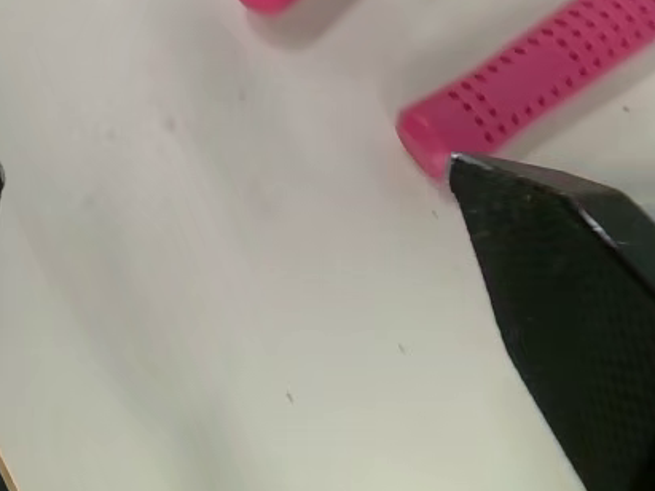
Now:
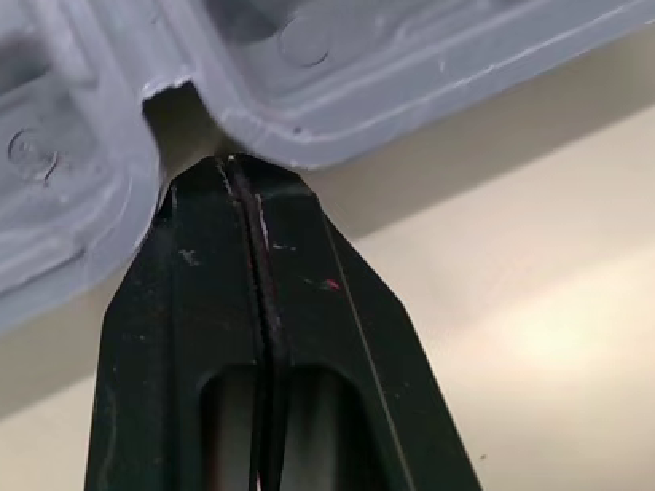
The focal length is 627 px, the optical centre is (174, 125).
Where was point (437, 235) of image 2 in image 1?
out of view
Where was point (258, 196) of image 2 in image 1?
on the gripper
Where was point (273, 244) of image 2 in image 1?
on the gripper
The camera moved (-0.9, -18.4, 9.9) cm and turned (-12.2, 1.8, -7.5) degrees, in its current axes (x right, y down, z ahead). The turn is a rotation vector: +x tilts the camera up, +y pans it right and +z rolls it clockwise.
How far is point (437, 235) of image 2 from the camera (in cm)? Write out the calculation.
Match in image 1: out of view, so can't triangulate
Estimated depth ≈ 9.7 cm
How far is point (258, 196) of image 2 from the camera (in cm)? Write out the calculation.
Match in image 1: it moves with the camera, so can't triangulate
Estimated depth ≈ 8.0 cm
